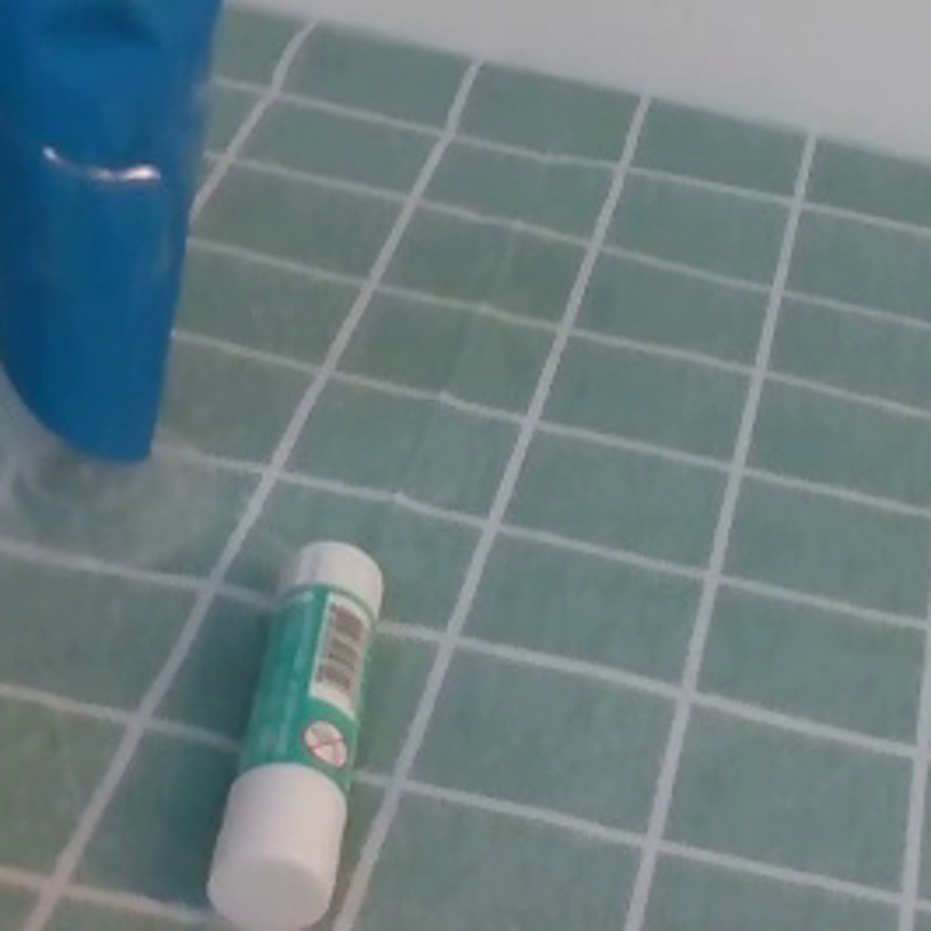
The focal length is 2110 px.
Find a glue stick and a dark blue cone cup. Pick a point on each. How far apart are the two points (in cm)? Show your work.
Glue stick: pixel (274, 866), depth ≈ 35.3 cm
Dark blue cone cup: pixel (96, 8), depth ≈ 34.4 cm
Offset in the image plane ≈ 14.3 cm
Depth offset = 35.3 − 34.4 = 0.9 cm
Distance = √(offset in the image plane² + depth offset²) = √(14.3² + 0.9²) = 14.3 cm
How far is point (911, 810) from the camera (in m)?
0.415
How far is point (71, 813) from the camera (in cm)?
37.6
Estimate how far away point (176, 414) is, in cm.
47.0
